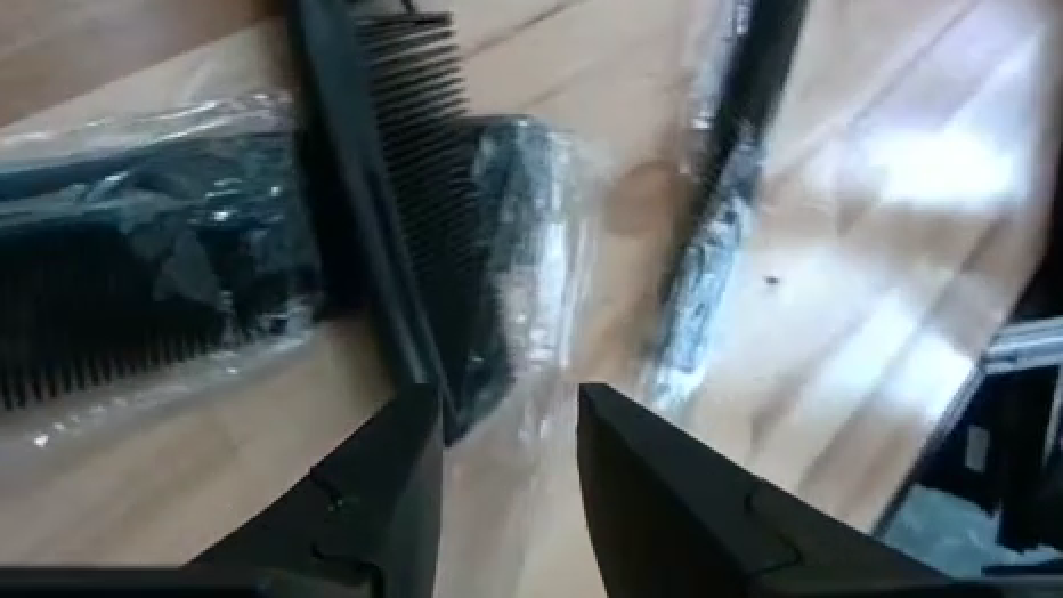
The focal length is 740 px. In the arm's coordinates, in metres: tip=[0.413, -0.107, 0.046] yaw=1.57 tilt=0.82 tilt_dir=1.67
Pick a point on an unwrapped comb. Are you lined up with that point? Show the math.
Unwrapped comb: at (377, 124)
Where the gripper would land, going straight down: (376, 369)
Gap right in the image ≈ -0.002 m
Gap up in the image ≈ 0.041 m
Image right, in the arm's axes = (cos(yaw), sin(yaw)) = (cos(1.57), sin(1.57)) = (0.001, 1.000)
Image up, in the arm's axes = (-sin(yaw), cos(yaw)) = (-1.000, 0.001)
Move = gap right * image right + gap up * image up = -0.002 * (0.001, 1.000) + 0.041 * (-1.000, 0.001) = (-0.041, -0.002) m
Target = tip + move = (0.413, -0.107) + (-0.041, -0.002) = (0.372, -0.109) m
Distance to move = sqrt((-0.041)^2 + (-0.002)^2) = 0.041 m
Lined up (within 0.02 m)? 0.041 >= 0.02, so no
